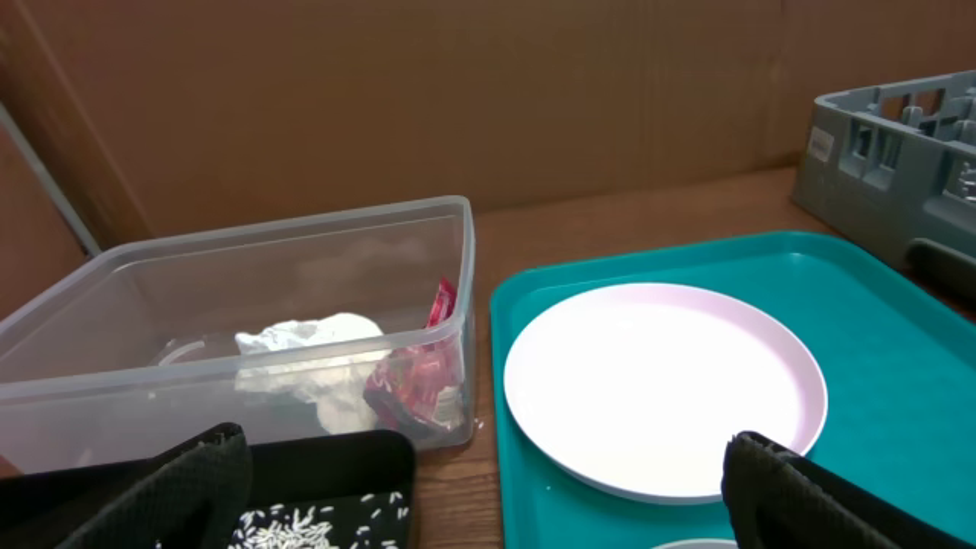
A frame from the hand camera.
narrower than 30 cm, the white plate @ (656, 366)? yes
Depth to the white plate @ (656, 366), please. 33.1 cm
